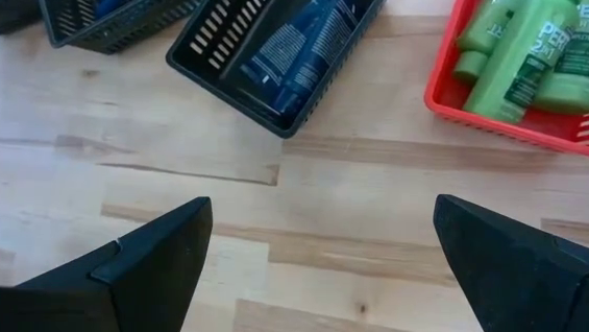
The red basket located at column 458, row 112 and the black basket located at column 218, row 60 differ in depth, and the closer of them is the red basket.
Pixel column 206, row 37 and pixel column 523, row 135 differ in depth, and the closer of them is pixel column 523, row 135.
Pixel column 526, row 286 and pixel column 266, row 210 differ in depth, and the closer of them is pixel column 526, row 286.
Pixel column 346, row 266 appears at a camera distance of 248 millimeters.
